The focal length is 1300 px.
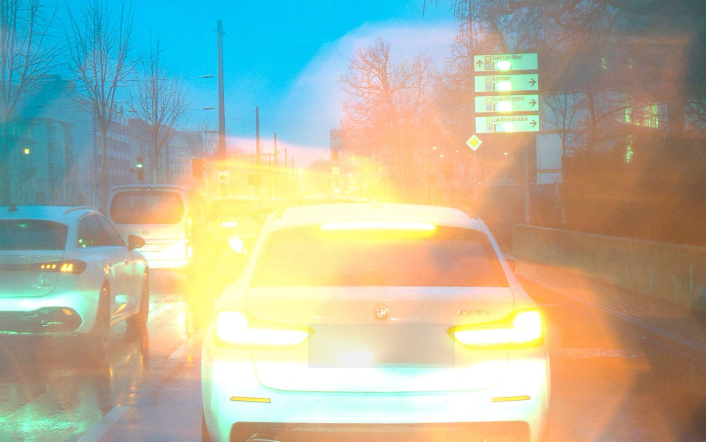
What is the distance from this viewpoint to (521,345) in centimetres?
616

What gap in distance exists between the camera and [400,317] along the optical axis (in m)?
6.13

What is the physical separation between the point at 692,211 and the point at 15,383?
12.5 m

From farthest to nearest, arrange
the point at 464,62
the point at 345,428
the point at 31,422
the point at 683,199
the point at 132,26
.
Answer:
the point at 464,62 > the point at 132,26 > the point at 683,199 > the point at 31,422 > the point at 345,428

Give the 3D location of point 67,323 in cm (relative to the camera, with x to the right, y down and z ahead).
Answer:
(-264, 94, 1200)

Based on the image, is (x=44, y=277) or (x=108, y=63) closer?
(x=44, y=277)

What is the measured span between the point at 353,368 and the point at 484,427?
0.68m

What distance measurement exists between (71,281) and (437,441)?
6.66m

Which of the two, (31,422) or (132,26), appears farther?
(132,26)

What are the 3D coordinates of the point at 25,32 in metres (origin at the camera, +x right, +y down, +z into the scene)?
(-6.02, -3.44, 23.82)

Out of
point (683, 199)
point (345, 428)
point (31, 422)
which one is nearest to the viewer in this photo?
point (345, 428)

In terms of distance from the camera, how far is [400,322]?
6.13 m

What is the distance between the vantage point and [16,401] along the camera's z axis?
11903mm

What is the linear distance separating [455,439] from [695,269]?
440 inches

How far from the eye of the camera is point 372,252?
20.3ft

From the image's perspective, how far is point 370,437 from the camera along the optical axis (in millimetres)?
6101

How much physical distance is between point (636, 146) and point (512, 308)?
24.1 meters

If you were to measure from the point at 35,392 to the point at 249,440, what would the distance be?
20.8 ft

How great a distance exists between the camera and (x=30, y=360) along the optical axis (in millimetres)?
11795

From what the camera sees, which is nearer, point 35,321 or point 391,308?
point 391,308

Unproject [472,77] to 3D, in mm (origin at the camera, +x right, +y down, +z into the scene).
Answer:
(3299, -3931, 35849)

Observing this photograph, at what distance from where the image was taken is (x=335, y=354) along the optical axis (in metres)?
5.98

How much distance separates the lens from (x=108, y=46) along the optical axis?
112 ft
